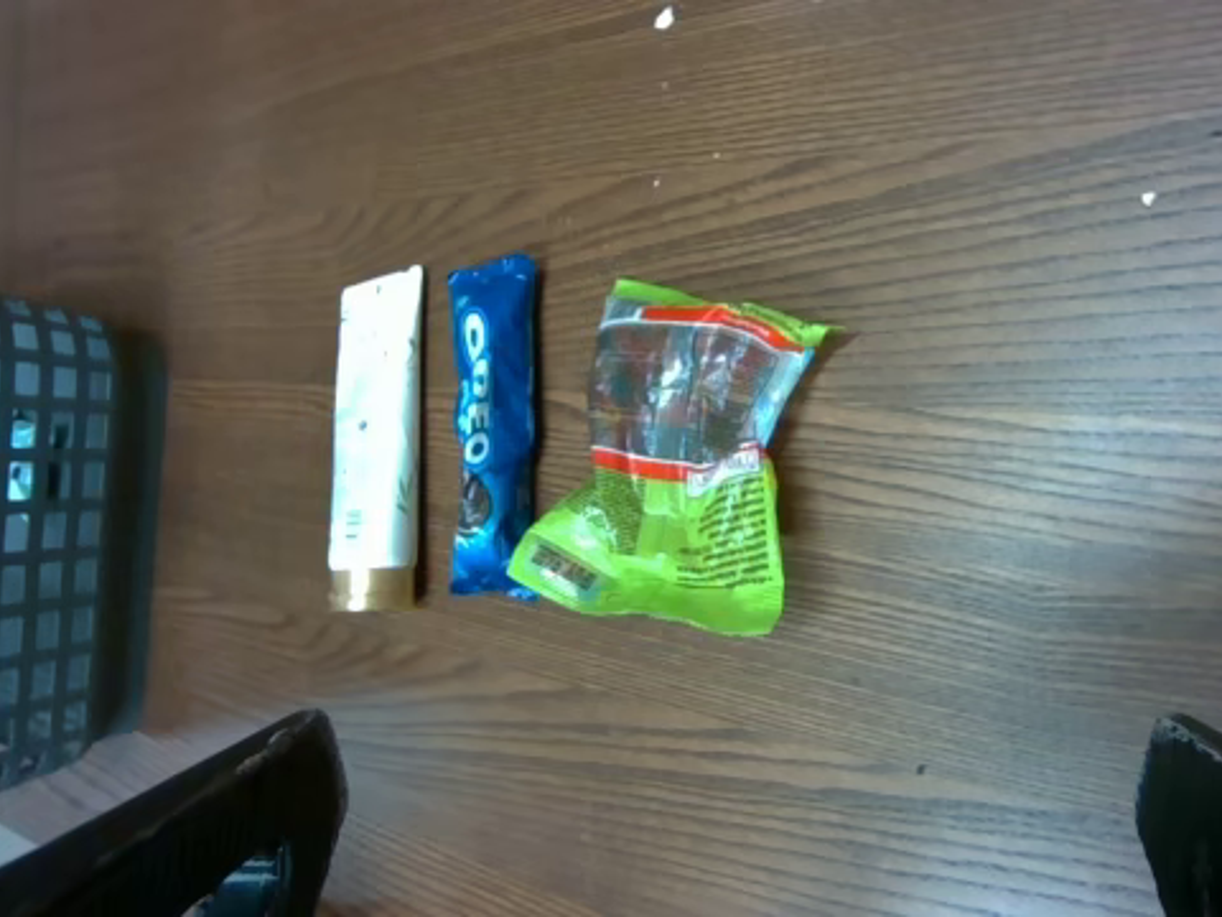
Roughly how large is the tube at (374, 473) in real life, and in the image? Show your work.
Physical size ≈ 21.0 cm
Edges: (371, 611), (380, 280)
Size in pixels = √((380 - 371)² + (611 - 280)²) = 331 px
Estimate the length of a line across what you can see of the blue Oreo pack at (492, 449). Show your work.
Physical size ≈ 18.6 cm
Edges: (492, 261), (492, 589)
Size in pixels = 589 - 261 = 328 px
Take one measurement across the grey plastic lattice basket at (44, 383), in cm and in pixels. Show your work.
Physical size ≈ 33.3 cm
Edges: (47, 309), (47, 770)
Size in pixels = 770 - 309 = 461 px
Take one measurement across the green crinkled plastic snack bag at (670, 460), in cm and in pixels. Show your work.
Physical size ≈ 15.0 cm
Edges: (641, 613), (702, 301)
Size in pixels = √((702 - 641)² + (613 - 301)²) = 318 px
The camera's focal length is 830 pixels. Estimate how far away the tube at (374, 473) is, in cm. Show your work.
Depth = focal length · physical size / size in pixels = 830 · 21.0 / 331 = 52.7 cm
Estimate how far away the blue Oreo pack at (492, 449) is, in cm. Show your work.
Depth = focal length · physical size / size in pixels = 830 · 18.6 / 328 = 47.1 cm
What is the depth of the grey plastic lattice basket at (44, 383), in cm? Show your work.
Depth = focal length · physical size / size in pixels = 830 · 33.3 / 461 = 60.0 cm
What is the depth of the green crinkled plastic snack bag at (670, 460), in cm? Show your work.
Depth = focal length · physical size / size in pixels = 830 · 15.0 / 318 = 39.2 cm
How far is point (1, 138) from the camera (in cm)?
81.4
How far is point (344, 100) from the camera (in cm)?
57.0
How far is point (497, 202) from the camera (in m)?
0.499
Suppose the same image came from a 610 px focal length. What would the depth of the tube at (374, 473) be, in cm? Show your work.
Depth = focal length · physical size / size in pixels = 610 · 21.0 / 331 = 38.7 cm
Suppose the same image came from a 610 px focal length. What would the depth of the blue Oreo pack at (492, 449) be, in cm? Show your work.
Depth = focal length · physical size / size in pixels = 610 · 18.6 / 328 = 34.6 cm
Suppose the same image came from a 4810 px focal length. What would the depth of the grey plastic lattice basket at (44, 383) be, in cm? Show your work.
Depth = focal length · physical size / size in pixels = 4810 · 33.3 / 461 = 347.4 cm
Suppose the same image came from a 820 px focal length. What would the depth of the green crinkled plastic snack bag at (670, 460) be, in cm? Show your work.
Depth = focal length · physical size / size in pixels = 820 · 15.0 / 318 = 38.7 cm
